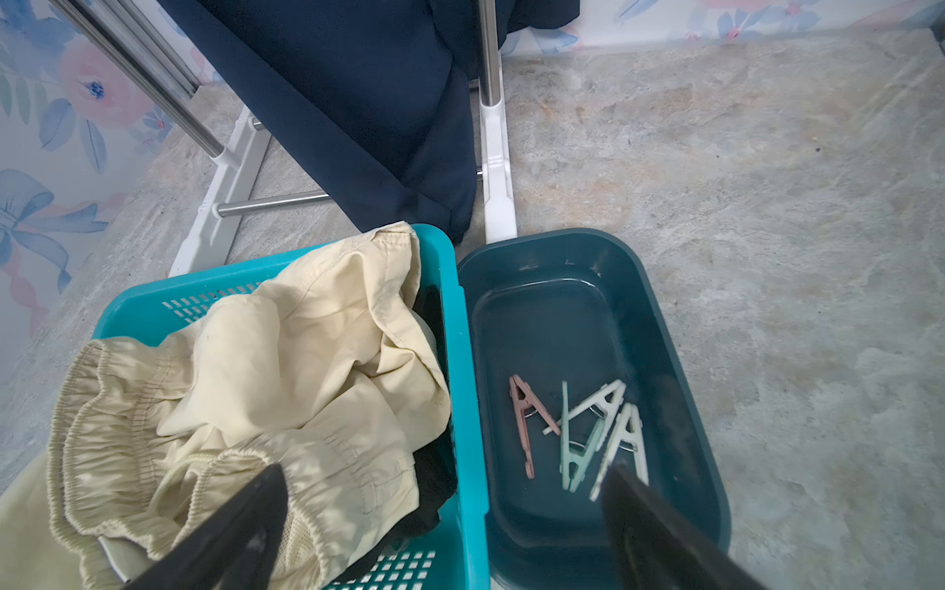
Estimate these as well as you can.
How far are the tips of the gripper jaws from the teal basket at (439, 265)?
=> 0.194 meters
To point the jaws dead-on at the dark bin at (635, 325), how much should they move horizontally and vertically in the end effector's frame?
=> 0.157 meters right, 0.061 meters down
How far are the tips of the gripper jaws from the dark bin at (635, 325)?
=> 0.249 meters
